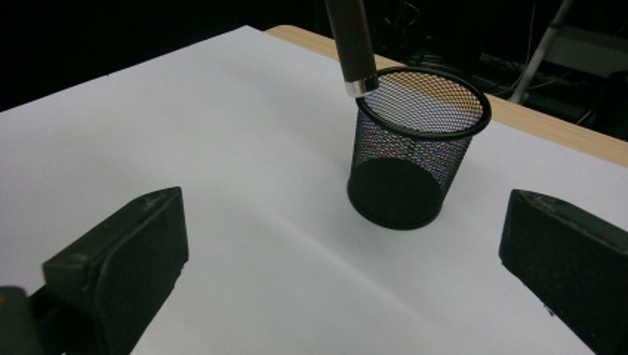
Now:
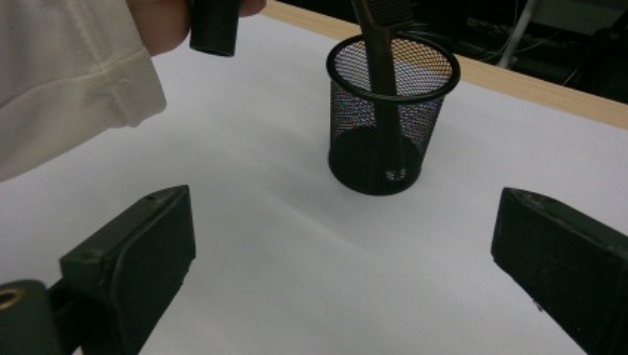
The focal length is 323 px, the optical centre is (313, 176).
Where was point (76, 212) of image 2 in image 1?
[91, 226]
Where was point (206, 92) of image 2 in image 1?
[227, 113]
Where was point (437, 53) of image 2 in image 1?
[466, 91]
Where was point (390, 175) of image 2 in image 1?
[411, 209]
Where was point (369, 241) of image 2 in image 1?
[388, 277]
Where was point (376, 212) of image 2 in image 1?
[396, 246]
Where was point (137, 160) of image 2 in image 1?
[155, 177]
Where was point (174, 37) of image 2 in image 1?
moved
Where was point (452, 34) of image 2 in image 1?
[465, 68]
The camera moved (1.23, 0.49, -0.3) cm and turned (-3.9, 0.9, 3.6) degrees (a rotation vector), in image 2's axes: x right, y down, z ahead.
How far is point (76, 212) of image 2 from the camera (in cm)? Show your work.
Same point in image 1: (91, 226)
Lens distortion: small
Without the rotation = (91, 226) rotated by (3.9, -0.9, -3.6) degrees = (89, 218)
Disparity in x = 89 − 76 = 13 px
Pixels from centre = 89 − 313 = -224 px
Depth = (focal length × move right − pixels from centre × move ahead) / disparity = (323 × 1.23 − (-224) × (-0.3)) / 13 = (397.29 − 67.2) / 13 = 330.09 / 13 = 25.4 cm
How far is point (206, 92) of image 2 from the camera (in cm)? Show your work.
Same point in image 1: (227, 113)
Lens distortion: small
Without the rotation = (227, 113) rotated by (3.9, -0.9, -3.6) degrees = (216, 95)
Disparity in x = 216 − 206 = 10 px
Pixels from centre = 216 − 313 = -97 px
Depth = (focal length × move right − pixels from centre × move ahead) / disparity = (323 × 1.23 − (-97) × (-0.3)) / 10 = (397.29 − 29.1) / 10 = 368.19 / 10 = 36.8 cm
